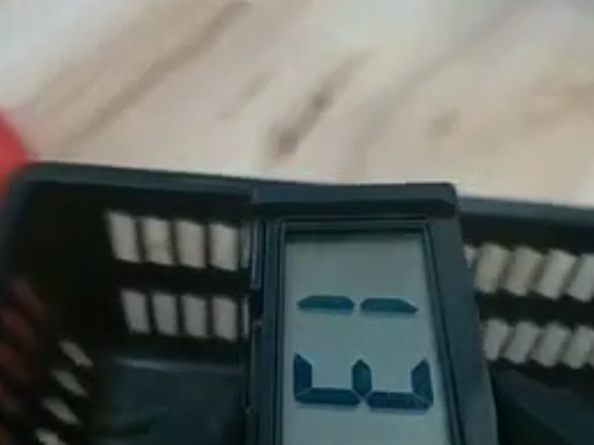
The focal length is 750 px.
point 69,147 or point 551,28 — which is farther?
point 551,28

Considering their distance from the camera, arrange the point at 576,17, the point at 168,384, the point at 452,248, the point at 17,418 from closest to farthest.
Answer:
1. the point at 452,248
2. the point at 17,418
3. the point at 168,384
4. the point at 576,17

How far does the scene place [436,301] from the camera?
0.108 m

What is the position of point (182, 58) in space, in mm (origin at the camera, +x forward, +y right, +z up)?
(243, -37, 52)

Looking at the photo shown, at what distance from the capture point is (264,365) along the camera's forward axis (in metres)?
0.101

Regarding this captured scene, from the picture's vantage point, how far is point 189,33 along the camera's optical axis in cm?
25.0

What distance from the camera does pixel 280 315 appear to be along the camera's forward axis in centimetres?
10.7

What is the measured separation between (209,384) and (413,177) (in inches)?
3.49

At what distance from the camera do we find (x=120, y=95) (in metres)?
0.232

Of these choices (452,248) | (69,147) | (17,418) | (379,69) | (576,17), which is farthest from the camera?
(576,17)

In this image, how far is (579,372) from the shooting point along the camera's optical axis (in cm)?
17.3

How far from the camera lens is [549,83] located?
24.6 cm

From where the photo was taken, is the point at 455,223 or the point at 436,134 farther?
the point at 436,134

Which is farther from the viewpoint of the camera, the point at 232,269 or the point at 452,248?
the point at 232,269

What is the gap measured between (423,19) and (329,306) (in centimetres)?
17.8

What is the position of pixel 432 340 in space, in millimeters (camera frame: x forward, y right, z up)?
(103, 19, -17)

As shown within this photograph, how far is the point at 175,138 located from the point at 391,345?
13.7 centimetres

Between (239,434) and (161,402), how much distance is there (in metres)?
0.081

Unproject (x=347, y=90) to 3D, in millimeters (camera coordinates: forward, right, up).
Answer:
(239, 16, 41)

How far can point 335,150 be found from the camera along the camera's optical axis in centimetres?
22.4

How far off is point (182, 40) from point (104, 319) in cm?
11.6

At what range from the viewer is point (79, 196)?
0.143 meters

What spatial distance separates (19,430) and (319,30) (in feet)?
0.548
